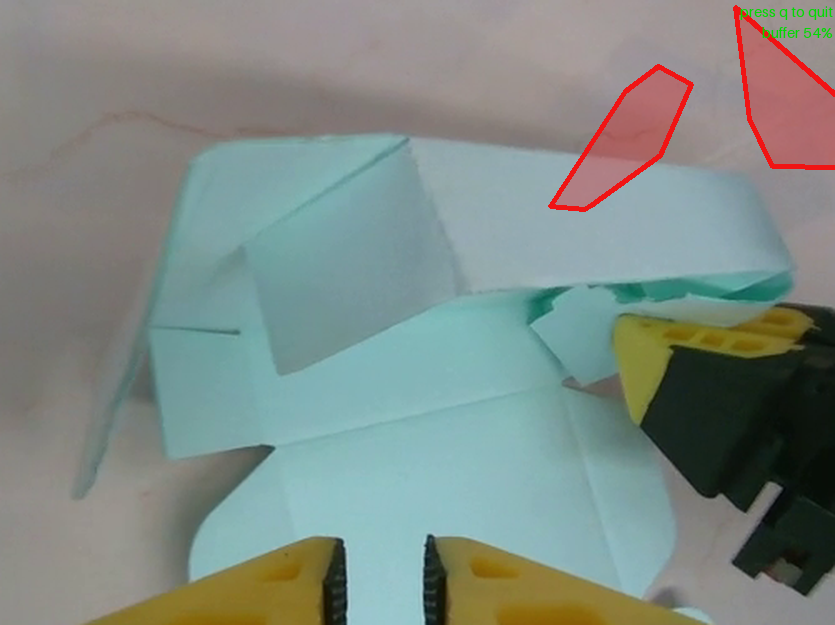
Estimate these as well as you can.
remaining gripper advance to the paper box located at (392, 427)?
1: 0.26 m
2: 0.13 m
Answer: 2
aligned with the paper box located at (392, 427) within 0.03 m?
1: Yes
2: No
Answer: 2
